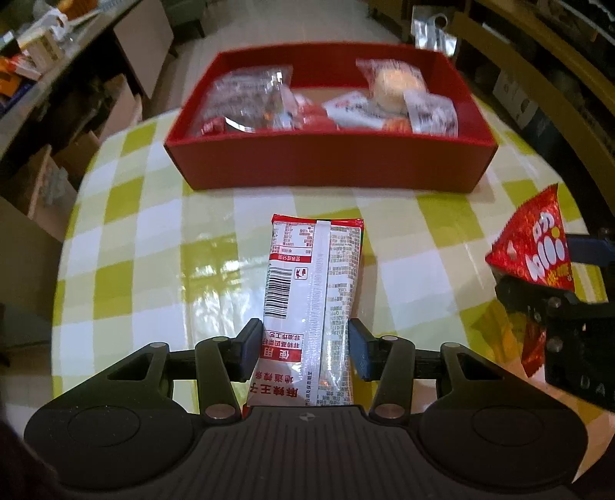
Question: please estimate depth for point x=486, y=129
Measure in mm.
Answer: ~202 millimetres

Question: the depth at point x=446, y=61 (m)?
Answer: ~0.252 metres

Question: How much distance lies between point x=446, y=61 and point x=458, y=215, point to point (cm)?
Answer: ~19.5 centimetres

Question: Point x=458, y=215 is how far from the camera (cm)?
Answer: ~25.0 centimetres

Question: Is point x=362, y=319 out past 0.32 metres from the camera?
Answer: No

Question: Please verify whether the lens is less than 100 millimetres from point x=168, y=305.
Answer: No

